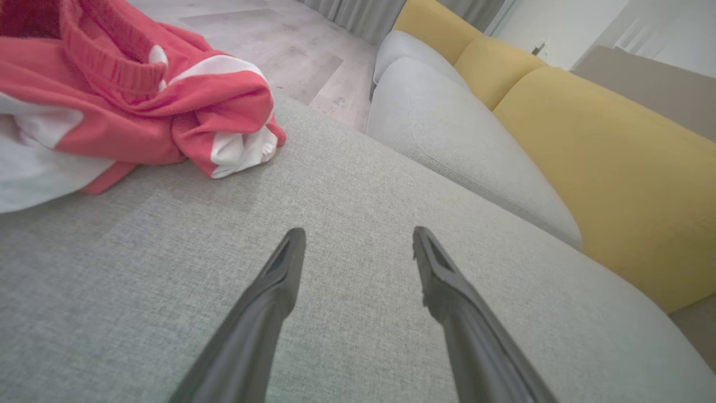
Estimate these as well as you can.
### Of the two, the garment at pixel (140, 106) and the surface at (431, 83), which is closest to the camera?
the garment at pixel (140, 106)

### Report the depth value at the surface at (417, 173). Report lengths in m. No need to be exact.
0.36 meters

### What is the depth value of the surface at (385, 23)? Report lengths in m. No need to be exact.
3.05 meters

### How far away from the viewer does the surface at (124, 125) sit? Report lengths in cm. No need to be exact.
13 centimeters

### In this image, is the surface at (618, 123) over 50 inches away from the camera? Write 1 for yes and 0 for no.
0

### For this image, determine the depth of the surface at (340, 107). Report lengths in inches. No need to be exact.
54 inches

